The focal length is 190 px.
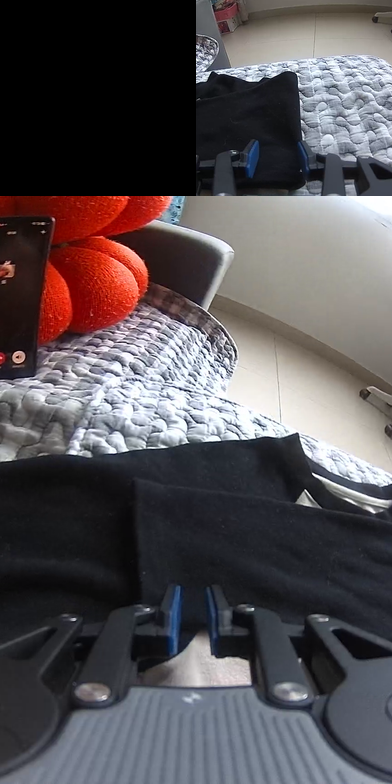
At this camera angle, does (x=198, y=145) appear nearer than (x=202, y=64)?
Yes

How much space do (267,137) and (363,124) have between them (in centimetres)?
10.5

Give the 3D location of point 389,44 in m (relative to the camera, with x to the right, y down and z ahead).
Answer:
(0.693, -0.380, 1.193)

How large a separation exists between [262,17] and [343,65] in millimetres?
1952

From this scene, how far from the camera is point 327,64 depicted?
301 mm

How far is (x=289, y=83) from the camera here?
224 mm

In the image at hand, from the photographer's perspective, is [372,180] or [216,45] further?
[216,45]

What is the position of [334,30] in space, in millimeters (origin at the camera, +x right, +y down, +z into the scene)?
(342, -561, 1468)

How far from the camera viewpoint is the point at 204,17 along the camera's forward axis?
0.629 m

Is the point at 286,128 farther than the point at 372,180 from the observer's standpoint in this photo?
Yes

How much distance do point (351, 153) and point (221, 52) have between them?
72.7 centimetres

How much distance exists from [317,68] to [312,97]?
6.8cm

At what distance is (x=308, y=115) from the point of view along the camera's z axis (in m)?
0.216

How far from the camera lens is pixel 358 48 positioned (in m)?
1.193

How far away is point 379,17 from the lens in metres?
1.559

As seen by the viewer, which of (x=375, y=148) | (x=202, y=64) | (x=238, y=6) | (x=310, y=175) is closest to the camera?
(x=310, y=175)

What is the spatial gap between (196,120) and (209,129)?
3.3 cm

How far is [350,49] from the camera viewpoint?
118.6 centimetres

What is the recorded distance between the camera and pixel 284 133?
0.599 feet

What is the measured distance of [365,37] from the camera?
1307mm

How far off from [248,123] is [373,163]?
14.8cm

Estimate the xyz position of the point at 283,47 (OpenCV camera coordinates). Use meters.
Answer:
(-0.072, -0.373, 1.335)

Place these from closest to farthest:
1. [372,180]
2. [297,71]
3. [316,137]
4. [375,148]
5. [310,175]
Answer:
[372,180]
[310,175]
[375,148]
[316,137]
[297,71]
